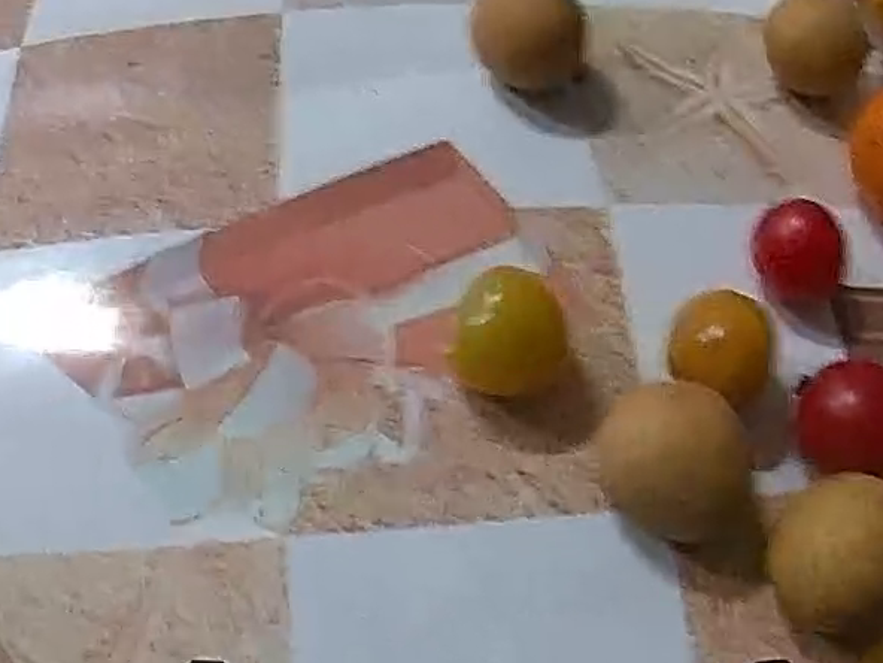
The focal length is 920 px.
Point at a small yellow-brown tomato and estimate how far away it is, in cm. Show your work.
Position in the image: (716, 344)
Endpoints: (675, 320), (769, 364)
Size in pixels = sqrt((769 - 675)**2 + (364 - 320)**2) = 104 px
Real size ~ 1.8 cm
Distance = focal length * real size / size in pixels = 920 * 1.8 / 104 = 15.9 cm
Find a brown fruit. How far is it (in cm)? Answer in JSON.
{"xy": [525, 20], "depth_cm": 17.7}
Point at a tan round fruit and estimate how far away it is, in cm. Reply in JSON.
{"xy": [849, 533], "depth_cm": 13.8}
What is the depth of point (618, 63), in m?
0.201
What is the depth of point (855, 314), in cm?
18.0
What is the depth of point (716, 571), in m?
0.157
